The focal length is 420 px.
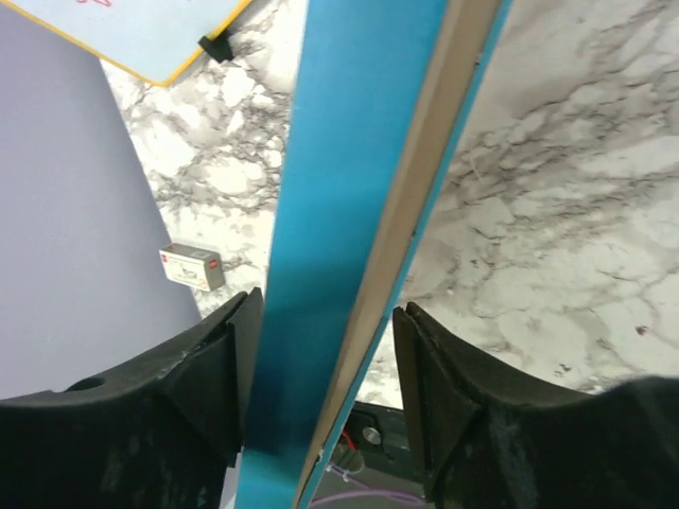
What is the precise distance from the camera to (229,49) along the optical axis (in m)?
0.475

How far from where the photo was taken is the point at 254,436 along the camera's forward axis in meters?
0.123

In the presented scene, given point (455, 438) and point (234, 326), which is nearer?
point (455, 438)

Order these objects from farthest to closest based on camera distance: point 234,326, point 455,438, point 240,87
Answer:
1. point 240,87
2. point 234,326
3. point 455,438

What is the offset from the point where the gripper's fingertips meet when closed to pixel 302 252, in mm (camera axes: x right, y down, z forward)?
(-3, -21, -57)

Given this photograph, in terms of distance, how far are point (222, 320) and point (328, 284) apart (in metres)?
0.041

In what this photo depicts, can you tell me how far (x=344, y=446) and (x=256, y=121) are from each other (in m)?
0.502

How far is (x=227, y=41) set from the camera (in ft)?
1.564

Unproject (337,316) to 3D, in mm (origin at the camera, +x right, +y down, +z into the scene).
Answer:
(-1, 14, 99)

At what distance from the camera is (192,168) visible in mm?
606

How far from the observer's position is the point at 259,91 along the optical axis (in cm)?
48.6

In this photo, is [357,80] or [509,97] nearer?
[357,80]

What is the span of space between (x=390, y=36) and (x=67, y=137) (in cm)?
72.2

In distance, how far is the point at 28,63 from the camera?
594 mm

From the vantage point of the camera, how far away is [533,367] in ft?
1.410

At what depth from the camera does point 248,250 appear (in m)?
0.609

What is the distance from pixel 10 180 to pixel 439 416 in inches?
27.73

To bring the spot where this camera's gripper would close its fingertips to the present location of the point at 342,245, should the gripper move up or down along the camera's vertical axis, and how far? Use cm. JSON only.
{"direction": "up", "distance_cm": 2.2}

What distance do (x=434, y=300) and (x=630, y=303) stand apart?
0.183 meters

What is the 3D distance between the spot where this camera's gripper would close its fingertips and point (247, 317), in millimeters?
28

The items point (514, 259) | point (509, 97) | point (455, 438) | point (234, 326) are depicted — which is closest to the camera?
point (455, 438)

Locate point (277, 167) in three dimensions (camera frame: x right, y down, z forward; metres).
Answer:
(-0.081, -0.112, 0.515)

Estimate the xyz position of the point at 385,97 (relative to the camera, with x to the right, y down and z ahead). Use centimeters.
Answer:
(0.8, -2.9, 7.5)

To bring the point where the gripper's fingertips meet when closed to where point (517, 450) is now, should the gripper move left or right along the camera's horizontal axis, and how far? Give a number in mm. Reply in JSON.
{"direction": "right", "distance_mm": 29}

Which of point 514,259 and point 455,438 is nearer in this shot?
point 455,438

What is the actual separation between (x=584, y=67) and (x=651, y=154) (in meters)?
0.083

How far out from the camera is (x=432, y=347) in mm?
98
